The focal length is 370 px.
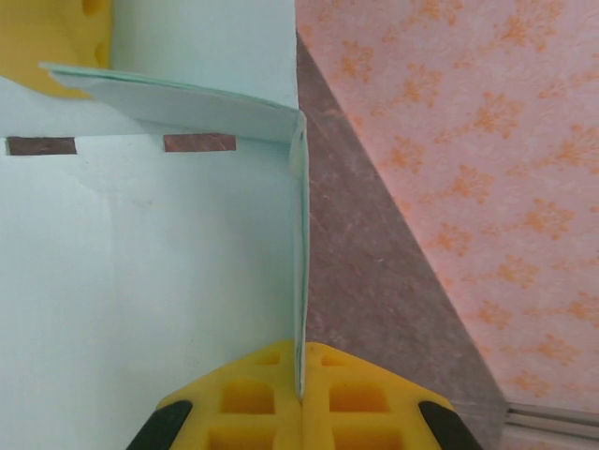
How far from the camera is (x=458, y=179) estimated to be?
48.3 centimetres

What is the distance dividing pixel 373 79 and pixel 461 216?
0.222 metres

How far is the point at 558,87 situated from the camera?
370mm

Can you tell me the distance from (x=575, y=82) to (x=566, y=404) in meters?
0.491

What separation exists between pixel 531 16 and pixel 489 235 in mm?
265

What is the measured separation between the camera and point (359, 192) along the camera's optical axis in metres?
0.482

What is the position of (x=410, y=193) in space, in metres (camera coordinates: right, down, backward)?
(0.157, -0.041, -0.535)

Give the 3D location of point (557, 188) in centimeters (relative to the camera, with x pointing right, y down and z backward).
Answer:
(29.4, -3.8, -41.9)

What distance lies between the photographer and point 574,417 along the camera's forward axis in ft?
1.832

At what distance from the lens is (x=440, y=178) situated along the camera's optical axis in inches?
19.59

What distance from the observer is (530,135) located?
0.407 m

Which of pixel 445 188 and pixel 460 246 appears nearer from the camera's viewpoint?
pixel 445 188

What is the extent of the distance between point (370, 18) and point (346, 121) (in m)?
0.126

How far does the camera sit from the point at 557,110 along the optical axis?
0.380 metres

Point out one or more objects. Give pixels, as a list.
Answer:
- paper box (186, 282)

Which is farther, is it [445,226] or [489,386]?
[489,386]

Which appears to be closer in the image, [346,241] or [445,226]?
[346,241]

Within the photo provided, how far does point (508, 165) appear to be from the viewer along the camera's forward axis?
43.7 cm
